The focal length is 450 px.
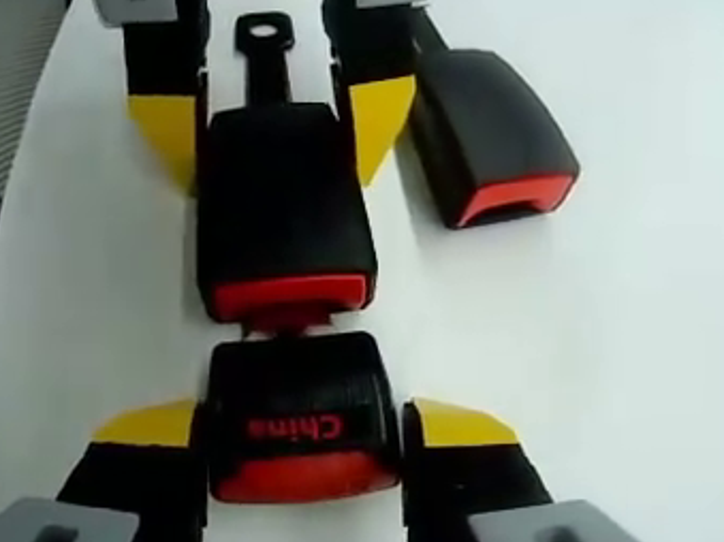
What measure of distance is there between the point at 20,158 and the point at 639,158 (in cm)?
31.0

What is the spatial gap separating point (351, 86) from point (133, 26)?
0.07 metres

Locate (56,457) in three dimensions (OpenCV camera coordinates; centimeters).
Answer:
(-9.7, 6.6, 11.6)

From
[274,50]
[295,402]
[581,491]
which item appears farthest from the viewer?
[274,50]

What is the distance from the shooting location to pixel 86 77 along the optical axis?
179 millimetres

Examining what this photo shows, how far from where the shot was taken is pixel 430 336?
0.506ft

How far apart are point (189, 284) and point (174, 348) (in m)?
0.02

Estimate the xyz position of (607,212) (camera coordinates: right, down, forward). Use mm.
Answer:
(116, -24, 189)

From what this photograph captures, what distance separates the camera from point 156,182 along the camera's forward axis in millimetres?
162

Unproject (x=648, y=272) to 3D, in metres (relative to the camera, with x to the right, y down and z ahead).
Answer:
(0.133, 0.004, 0.180)

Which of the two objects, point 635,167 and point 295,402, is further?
point 635,167

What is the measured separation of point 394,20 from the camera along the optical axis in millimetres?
114

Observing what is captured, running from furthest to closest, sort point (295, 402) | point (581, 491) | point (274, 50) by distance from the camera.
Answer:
point (274, 50), point (581, 491), point (295, 402)

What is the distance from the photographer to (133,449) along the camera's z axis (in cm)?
8.0

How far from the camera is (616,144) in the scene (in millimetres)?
208

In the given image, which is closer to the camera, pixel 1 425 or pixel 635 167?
pixel 1 425

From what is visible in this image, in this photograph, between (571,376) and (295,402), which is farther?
(571,376)

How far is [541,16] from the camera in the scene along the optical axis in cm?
23.9

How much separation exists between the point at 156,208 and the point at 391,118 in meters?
0.09

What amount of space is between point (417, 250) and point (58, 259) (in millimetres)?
136

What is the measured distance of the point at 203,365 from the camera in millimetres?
138

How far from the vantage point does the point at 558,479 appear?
0.14 meters

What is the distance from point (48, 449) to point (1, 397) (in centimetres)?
2.7
